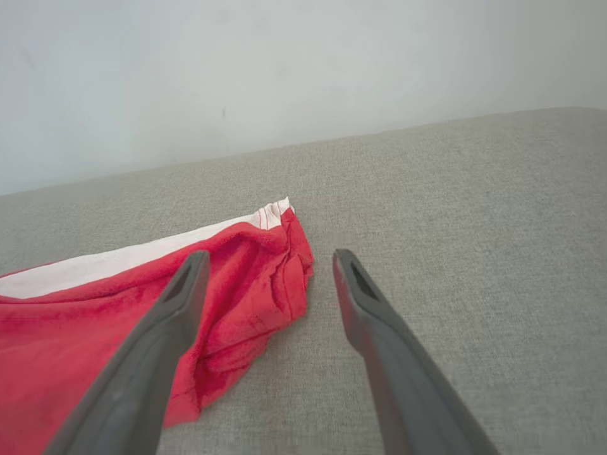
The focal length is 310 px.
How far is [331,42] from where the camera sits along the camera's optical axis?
1.446 feet

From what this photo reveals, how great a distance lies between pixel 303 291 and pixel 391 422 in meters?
0.138

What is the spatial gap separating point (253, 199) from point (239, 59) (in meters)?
0.266

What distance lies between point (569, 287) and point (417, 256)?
0.090 meters

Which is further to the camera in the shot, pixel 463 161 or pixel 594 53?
pixel 594 53

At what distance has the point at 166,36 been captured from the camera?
0.431 meters

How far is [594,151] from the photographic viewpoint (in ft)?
0.951

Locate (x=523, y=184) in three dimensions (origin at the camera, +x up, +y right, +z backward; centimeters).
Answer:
(3.5, 18.1, -26.5)

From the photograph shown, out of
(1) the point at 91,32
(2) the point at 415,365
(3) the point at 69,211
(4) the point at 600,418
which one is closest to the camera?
(2) the point at 415,365

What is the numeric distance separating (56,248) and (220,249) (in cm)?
20.2

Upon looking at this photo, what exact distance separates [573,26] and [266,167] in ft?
1.460

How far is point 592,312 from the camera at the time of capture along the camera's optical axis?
181 mm

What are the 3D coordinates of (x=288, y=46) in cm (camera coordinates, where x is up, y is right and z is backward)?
(25.1, -2.2, -44.3)

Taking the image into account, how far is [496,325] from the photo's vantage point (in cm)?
18.2

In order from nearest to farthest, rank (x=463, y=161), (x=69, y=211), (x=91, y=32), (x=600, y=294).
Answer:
(x=600, y=294), (x=463, y=161), (x=69, y=211), (x=91, y=32)

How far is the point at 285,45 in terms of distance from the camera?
0.442m

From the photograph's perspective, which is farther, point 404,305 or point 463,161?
point 463,161

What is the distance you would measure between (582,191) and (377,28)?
12.59 inches

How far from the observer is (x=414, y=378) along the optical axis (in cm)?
6.4

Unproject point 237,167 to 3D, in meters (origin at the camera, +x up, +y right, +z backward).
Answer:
(0.071, -0.079, -0.365)

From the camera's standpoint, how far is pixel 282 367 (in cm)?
18.0

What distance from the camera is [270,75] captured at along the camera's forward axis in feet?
1.535

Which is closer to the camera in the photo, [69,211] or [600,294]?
[600,294]
